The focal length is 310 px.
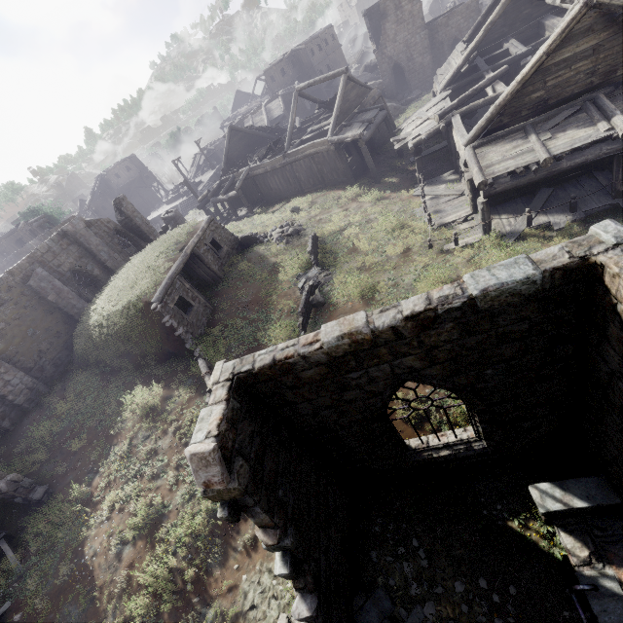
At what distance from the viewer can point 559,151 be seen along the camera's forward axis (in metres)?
11.6

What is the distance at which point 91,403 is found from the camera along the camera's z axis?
13.9 metres

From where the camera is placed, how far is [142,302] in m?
13.8

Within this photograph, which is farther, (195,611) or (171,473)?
(171,473)

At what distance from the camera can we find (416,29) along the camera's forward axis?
117 ft

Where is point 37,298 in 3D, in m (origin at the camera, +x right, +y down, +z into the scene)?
(-14.87, -0.71, 16.91)

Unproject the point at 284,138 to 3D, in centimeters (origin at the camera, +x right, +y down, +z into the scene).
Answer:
(-230, -1483, 2673)

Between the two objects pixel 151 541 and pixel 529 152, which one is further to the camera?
pixel 529 152

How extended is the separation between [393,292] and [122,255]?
20.1 m

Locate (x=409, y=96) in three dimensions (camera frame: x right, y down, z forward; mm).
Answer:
(12248, -26873, 39000)

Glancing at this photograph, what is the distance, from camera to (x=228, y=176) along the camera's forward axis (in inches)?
1187

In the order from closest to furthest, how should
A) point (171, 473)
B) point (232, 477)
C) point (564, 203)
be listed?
1. point (232, 477)
2. point (171, 473)
3. point (564, 203)

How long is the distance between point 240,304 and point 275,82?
46447 millimetres

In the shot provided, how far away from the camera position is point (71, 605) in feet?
27.0

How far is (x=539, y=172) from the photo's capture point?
12.1 meters

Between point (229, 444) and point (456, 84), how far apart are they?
24.5 m

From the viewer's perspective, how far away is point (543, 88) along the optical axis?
12148 millimetres

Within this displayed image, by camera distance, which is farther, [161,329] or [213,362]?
[161,329]

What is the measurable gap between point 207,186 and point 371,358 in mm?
47773

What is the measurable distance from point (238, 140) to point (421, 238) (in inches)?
1009

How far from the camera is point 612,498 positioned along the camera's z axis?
212 inches

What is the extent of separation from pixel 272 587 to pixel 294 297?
11.0m

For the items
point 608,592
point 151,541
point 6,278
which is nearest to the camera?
point 608,592
